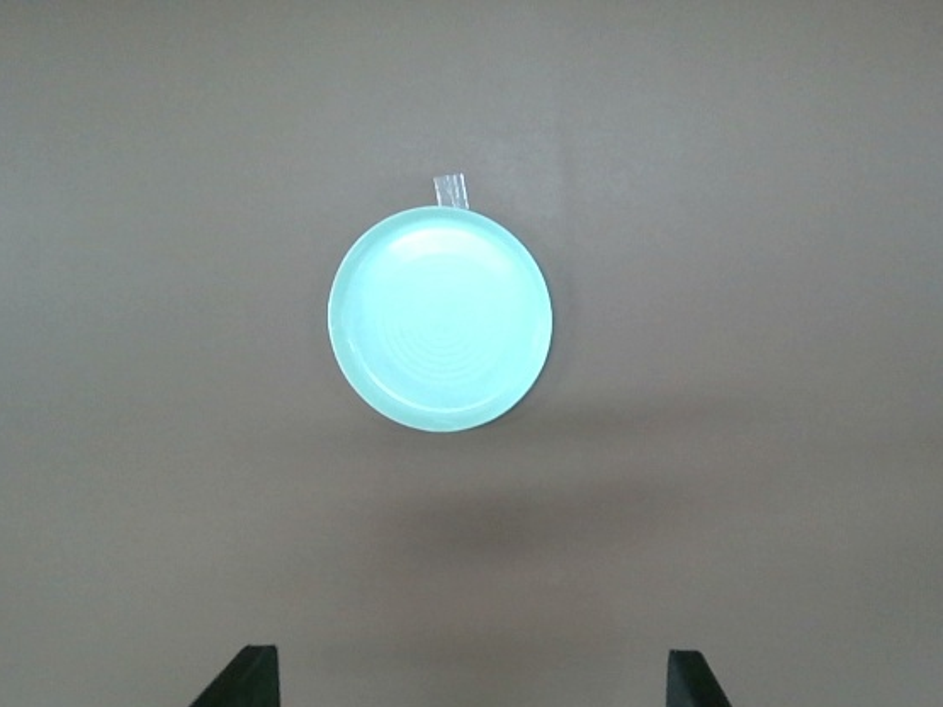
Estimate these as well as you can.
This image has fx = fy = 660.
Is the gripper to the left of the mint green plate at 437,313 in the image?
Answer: No.
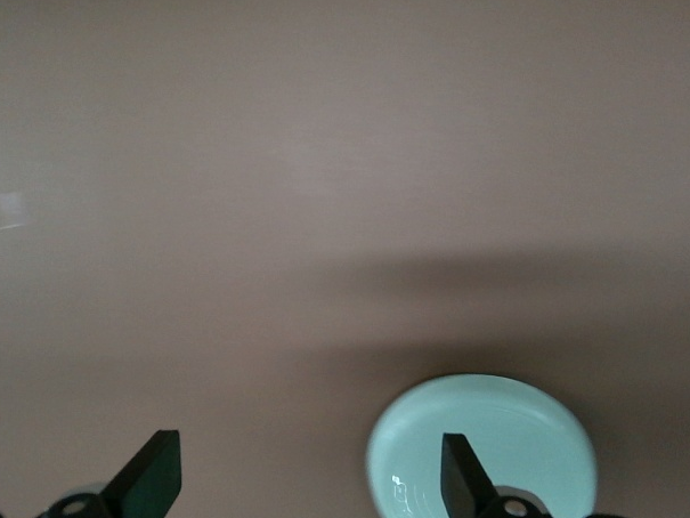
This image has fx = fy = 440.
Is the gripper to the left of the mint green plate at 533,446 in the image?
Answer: Yes.
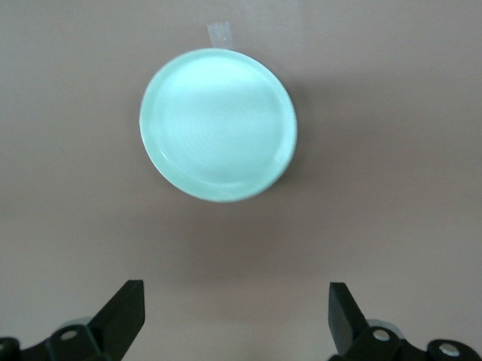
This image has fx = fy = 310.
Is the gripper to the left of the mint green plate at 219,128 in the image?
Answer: No.
